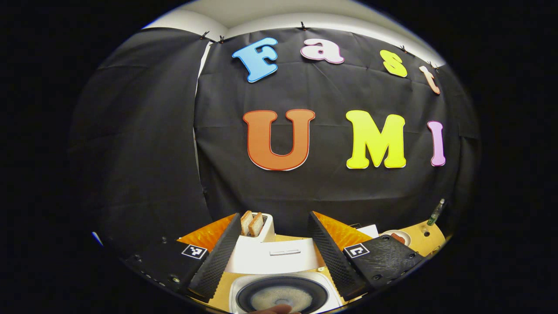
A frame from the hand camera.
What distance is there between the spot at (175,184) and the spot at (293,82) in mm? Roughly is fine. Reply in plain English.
The actual distance between the spot at (175,184) and the spot at (293,82) is close to 754 millimeters.
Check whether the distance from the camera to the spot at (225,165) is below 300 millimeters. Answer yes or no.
No.
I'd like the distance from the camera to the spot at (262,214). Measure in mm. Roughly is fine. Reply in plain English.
From where the picture was taken, the spot at (262,214) is about 504 millimeters away.
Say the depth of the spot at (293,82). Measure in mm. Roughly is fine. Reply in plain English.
The spot at (293,82) sits 542 millimeters from the camera.
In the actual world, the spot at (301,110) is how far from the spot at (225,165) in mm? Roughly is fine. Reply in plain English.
The Euclidean distance from the spot at (301,110) to the spot at (225,165) measures 442 millimeters.
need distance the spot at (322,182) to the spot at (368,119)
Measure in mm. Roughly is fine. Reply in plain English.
The distance separating the spot at (322,182) and the spot at (368,119) is roughly 387 millimeters.
